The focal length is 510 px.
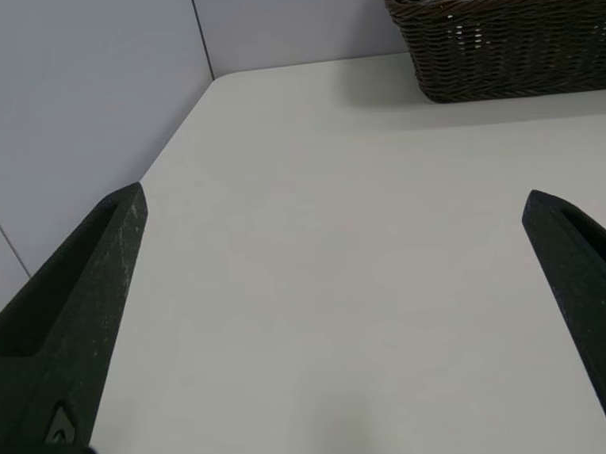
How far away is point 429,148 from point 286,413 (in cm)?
25.5

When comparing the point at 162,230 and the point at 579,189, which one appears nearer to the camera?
the point at 579,189

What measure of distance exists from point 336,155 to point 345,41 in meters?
0.252

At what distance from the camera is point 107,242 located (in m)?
0.098

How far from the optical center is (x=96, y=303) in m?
0.090

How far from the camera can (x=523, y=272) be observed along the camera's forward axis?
28.6 cm

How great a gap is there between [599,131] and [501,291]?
20.0cm

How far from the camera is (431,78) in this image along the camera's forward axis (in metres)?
0.461

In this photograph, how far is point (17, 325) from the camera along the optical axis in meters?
0.080

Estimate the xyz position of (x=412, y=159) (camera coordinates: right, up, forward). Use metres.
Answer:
(0.086, 0.053, 0.403)

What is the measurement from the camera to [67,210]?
1.212 feet

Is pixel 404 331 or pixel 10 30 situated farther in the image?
pixel 10 30

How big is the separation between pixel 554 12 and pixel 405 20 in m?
0.112

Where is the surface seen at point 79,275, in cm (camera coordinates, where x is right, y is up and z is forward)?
(-4.0, -0.9, 9.1)

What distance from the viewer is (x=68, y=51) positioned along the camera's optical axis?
0.375 metres

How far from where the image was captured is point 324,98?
1.752 feet

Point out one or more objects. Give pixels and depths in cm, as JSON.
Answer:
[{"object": "brown basket", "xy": [573, 38], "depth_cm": 41.2}]

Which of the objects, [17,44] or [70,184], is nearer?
[17,44]
